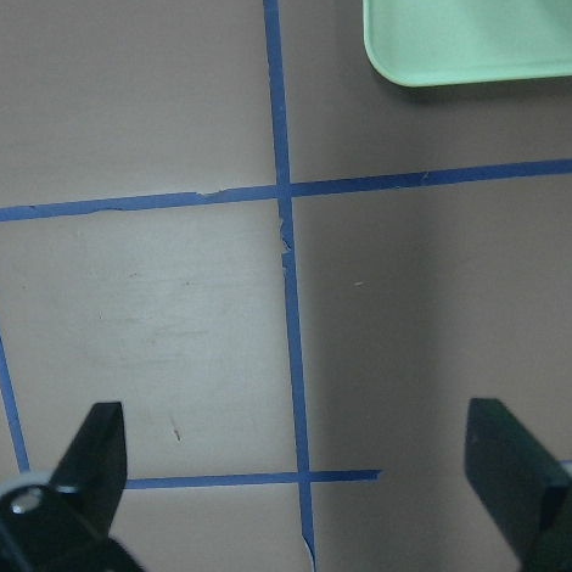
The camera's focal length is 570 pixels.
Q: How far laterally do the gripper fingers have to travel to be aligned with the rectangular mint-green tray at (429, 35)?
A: The lateral offset of the rectangular mint-green tray at (429, 35) from the gripper fingertips is 99 mm right.
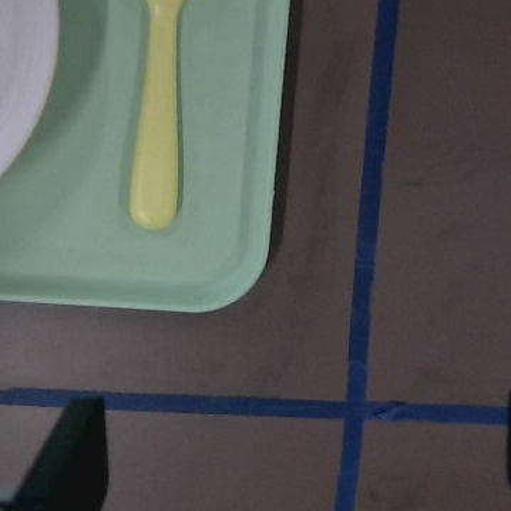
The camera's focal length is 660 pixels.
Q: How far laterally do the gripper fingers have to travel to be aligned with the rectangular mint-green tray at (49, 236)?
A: The lateral offset of the rectangular mint-green tray at (49, 236) from the gripper fingertips is 112 mm left.
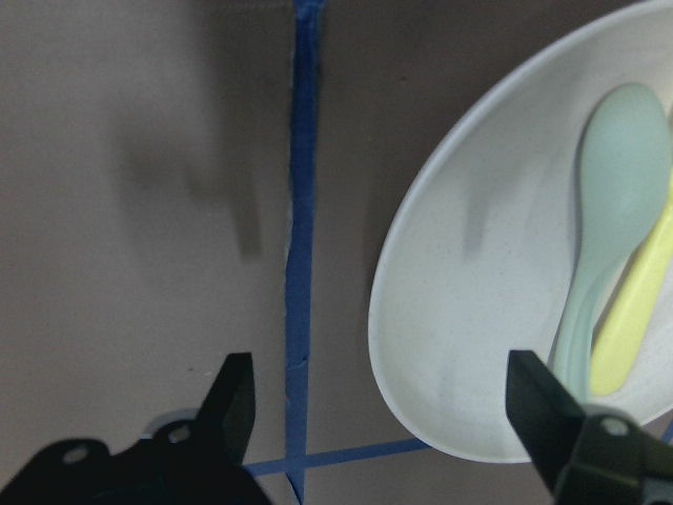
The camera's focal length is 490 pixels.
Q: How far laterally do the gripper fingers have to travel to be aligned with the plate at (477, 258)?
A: The lateral offset of the plate at (477, 258) from the gripper fingertips is 42 mm right.
